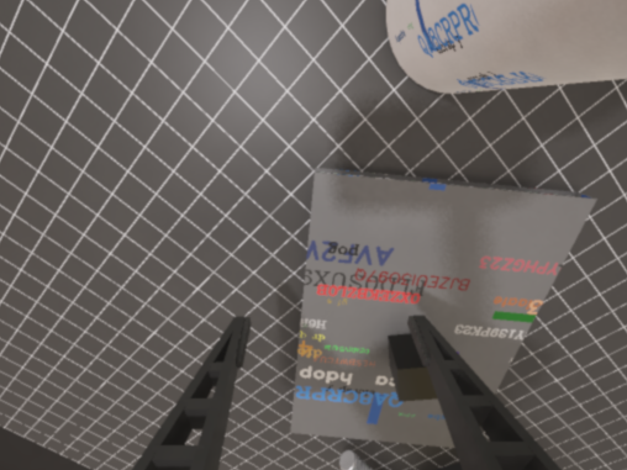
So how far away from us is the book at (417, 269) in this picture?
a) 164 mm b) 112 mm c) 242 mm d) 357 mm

a

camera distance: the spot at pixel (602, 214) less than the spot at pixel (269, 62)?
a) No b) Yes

a

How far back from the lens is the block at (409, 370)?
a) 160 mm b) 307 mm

a

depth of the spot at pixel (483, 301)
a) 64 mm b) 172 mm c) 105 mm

b

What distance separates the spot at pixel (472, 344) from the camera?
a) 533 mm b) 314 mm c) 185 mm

c

